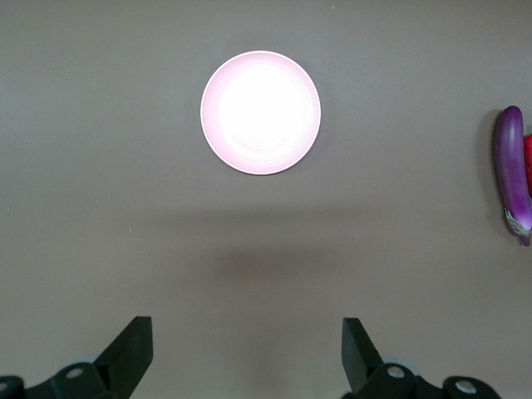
How far off is the pink plate at (261, 111) from the hand's fingertips? Answer: 43.6 centimeters
